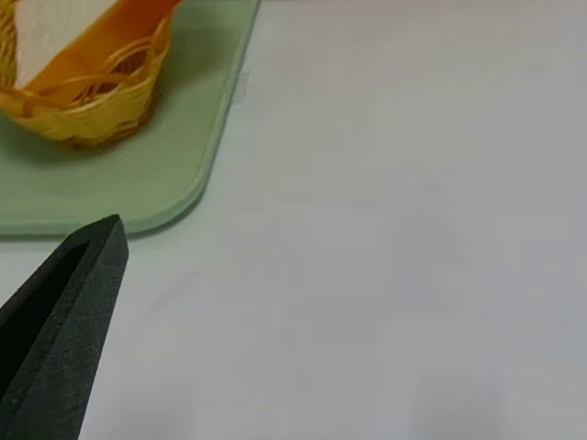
Need depth of the spot at (x=292, y=104) from the camera. [cm]
=> 36.0
Need depth of the spot at (x=470, y=41) from the camera. [cm]
=> 38.5
Need depth of the spot at (x=163, y=94) from the camera. [cm]
=> 37.9
